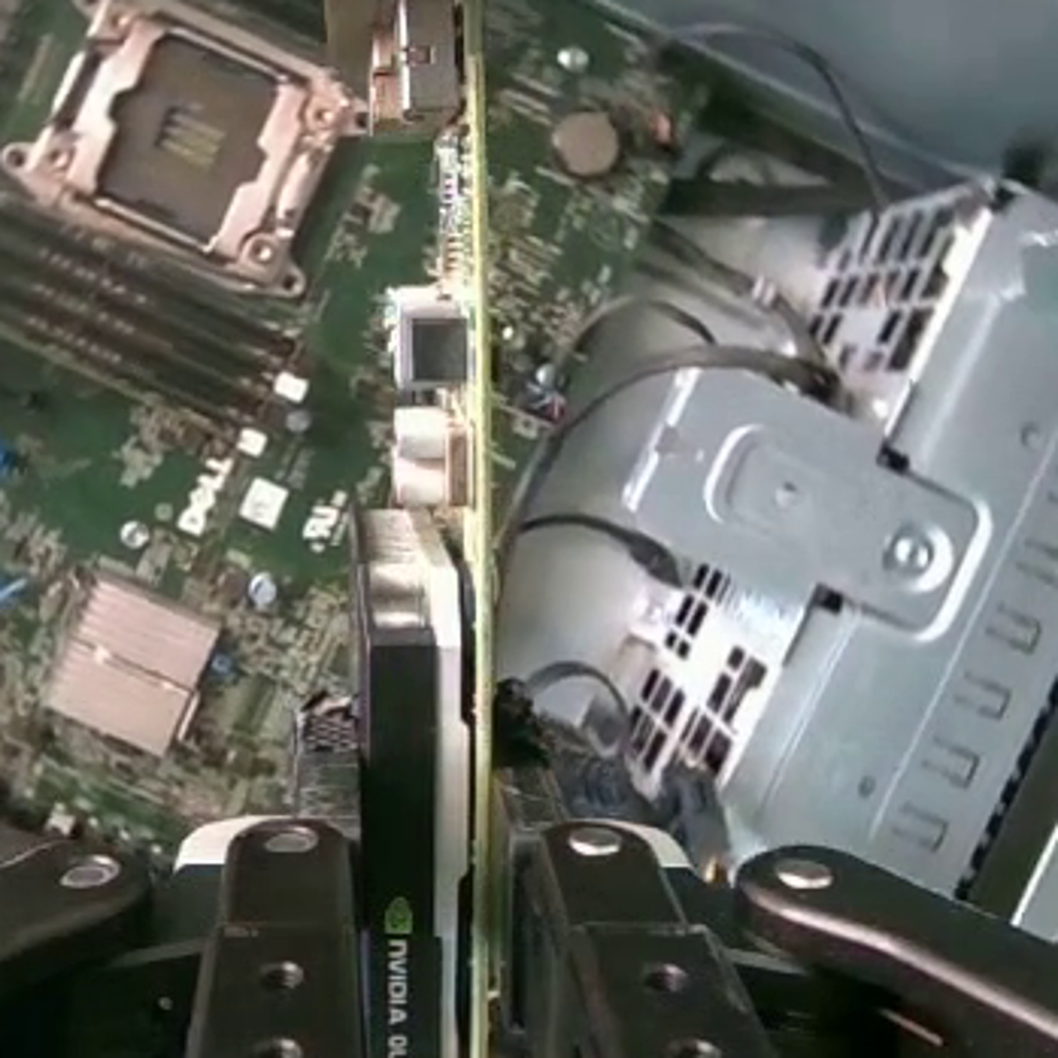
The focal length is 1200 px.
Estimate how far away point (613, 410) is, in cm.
38.7
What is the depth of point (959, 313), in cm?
30.4
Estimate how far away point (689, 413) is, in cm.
30.1
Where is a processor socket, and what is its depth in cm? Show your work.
Position in the image: (189, 137)
Opposite edges: (62, 85), (316, 185)
Apparent size = sqrt((316 - 62)**2 + (185 - 85)**2) = 273 px
True size ~ 8.5 cm
Depth = focal length * true size / apparent size = 1200 * 8.5 / 273 = 37.4 cm
